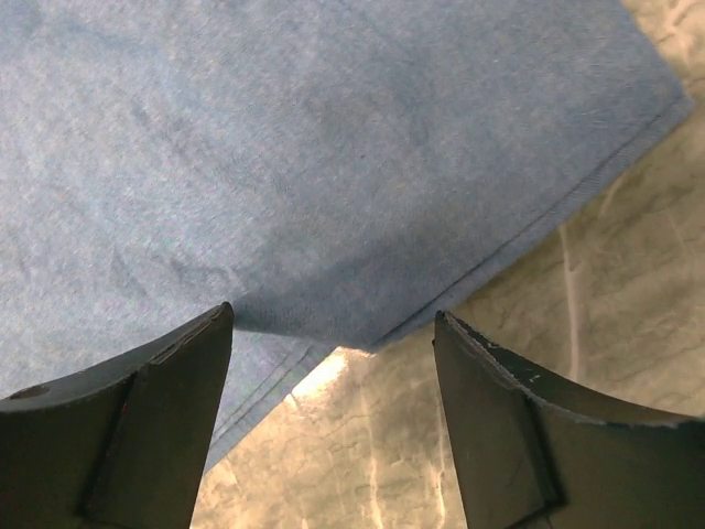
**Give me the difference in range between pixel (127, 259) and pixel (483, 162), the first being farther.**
33 mm.

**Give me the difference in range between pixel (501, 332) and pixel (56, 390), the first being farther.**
84 mm.

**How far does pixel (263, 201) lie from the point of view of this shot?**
156 mm.

